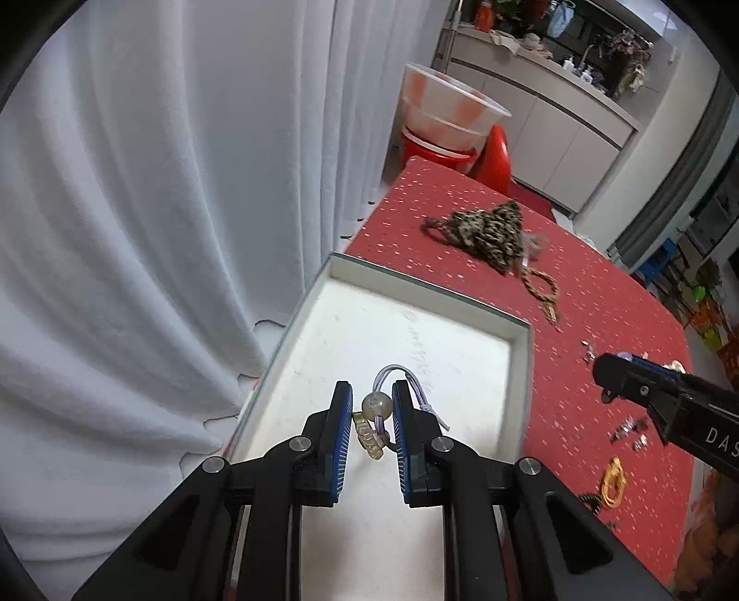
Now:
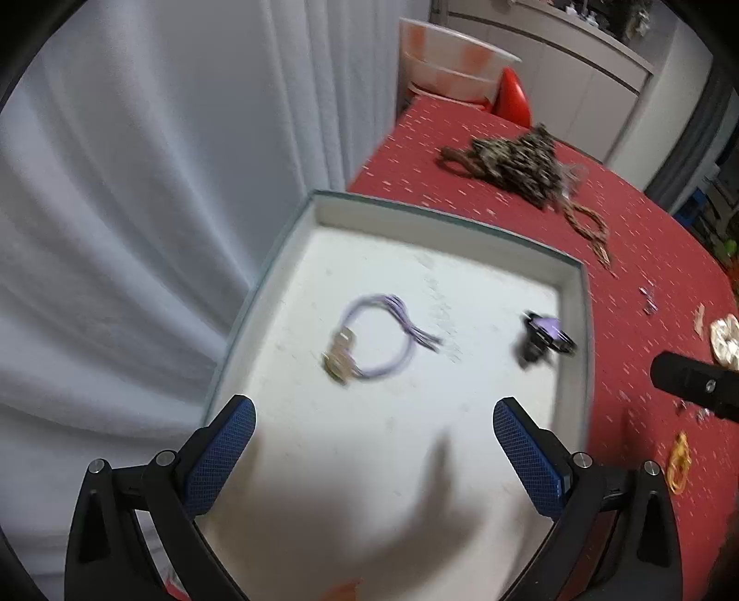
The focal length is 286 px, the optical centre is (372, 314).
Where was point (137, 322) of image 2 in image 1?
[146, 334]
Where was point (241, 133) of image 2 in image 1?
[257, 172]
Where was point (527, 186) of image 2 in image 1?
[493, 255]
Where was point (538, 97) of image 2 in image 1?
[521, 150]
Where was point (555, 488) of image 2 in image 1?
on the gripper
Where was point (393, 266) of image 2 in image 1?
[385, 318]
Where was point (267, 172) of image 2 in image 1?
[271, 209]
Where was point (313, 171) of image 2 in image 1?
[309, 210]
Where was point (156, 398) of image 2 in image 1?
[146, 404]
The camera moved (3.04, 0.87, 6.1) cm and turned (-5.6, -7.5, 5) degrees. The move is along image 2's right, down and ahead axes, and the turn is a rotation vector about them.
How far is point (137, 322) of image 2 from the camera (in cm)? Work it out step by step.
Same point in image 1: (146, 334)
Lens distortion: too large to triangulate
Depth by eye ≈ 24.8 cm
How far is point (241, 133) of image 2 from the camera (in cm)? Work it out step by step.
Same point in image 1: (257, 172)
Lens distortion: too large to triangulate
Depth by eye ≈ 28.4 cm
